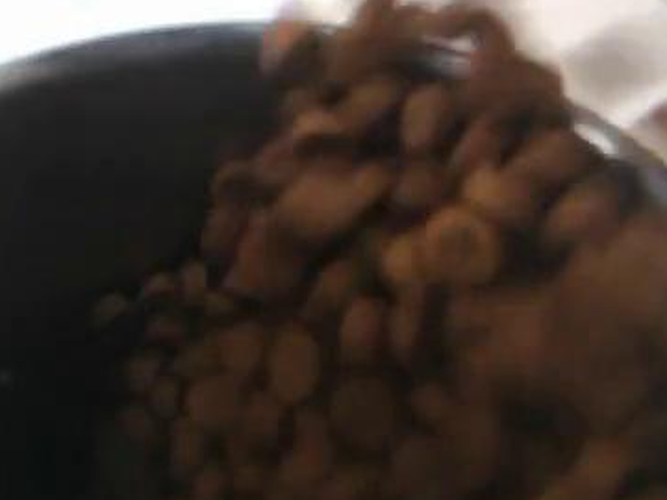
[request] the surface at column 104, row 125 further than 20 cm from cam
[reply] no
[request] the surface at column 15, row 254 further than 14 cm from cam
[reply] no
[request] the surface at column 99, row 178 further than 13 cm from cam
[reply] no
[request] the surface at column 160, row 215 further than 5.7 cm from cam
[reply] yes
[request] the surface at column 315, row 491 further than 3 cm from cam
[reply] yes
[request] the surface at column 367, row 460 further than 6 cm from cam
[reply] yes
